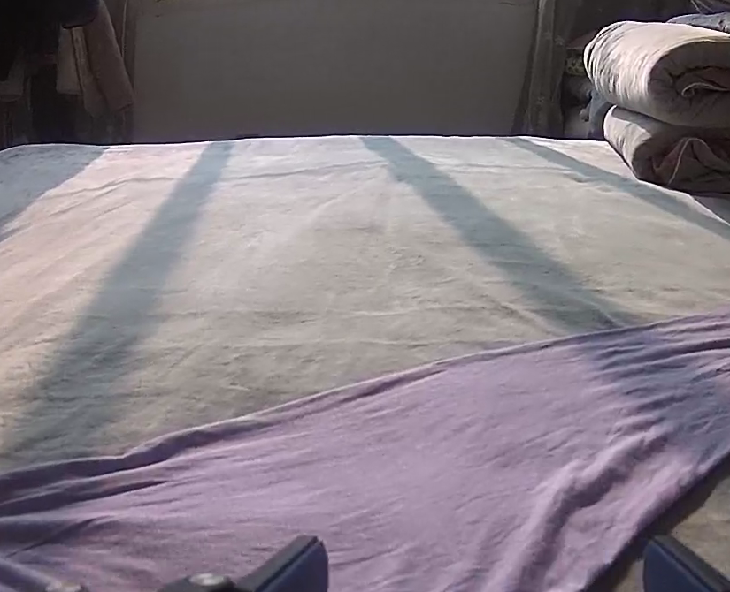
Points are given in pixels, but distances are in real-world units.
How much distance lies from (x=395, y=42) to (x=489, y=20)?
1.201ft

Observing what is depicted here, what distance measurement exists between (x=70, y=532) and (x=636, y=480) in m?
0.250

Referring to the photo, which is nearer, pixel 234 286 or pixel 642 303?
pixel 642 303

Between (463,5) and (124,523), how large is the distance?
2.460m

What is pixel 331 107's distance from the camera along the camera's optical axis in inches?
97.23

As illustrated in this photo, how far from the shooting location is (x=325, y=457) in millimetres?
300

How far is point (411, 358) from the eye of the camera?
1.301 feet

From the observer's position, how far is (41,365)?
0.401m

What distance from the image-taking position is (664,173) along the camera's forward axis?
3.204 feet

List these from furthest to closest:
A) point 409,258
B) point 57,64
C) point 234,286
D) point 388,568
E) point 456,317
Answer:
1. point 57,64
2. point 409,258
3. point 234,286
4. point 456,317
5. point 388,568

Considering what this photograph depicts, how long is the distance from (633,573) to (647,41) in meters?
1.081

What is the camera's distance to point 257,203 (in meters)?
0.832

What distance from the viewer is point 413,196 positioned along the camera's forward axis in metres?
0.842

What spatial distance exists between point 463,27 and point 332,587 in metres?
2.458

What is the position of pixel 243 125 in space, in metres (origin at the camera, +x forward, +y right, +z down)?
(2.483, -0.480, -0.664)

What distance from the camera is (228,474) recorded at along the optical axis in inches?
11.30

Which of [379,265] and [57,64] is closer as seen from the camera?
[379,265]

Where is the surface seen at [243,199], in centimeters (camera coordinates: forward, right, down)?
(86.0, -16.1, -12.9)

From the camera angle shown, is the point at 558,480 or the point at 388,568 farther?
the point at 558,480

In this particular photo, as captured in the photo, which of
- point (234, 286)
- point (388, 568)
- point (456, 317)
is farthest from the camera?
point (234, 286)

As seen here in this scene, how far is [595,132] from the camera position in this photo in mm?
1755

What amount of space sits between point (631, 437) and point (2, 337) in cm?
43.6

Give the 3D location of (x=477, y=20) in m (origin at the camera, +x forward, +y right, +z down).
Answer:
(2.359, 0.387, -1.065)
